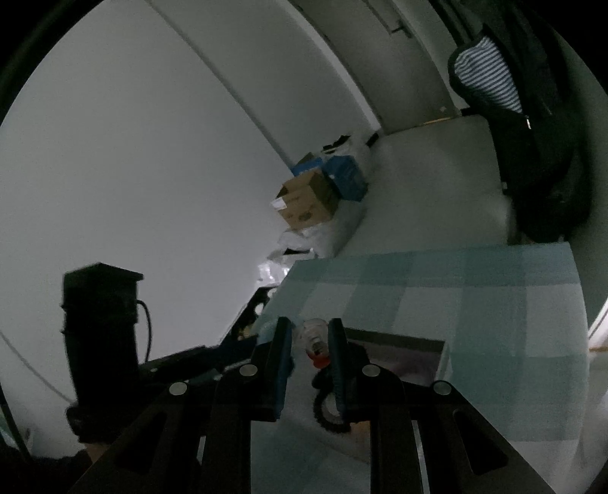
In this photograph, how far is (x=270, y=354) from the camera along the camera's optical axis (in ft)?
0.287

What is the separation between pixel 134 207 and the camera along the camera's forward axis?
716mm

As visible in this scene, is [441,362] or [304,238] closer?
[441,362]

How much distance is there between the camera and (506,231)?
58.6cm

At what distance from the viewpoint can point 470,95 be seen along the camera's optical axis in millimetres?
199

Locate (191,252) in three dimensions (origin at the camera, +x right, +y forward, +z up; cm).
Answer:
(-49.6, 90.5, 5.0)

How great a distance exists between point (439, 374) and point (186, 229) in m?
0.996

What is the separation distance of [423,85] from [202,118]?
5.864ft

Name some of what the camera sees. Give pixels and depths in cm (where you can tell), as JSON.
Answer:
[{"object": "box", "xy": [403, 341], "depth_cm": 15.1}, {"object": "black bracelet", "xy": [326, 418]}]

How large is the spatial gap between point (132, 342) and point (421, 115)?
7.753 ft

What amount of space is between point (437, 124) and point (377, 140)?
2.092 feet

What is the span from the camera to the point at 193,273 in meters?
0.912

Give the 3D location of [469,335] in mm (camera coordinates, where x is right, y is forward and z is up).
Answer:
(139, 163, -61)

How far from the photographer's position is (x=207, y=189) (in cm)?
93.7

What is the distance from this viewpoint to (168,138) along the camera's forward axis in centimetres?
77.9

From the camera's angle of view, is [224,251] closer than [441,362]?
No

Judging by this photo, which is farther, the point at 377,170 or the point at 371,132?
the point at 371,132

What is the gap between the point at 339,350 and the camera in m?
0.090
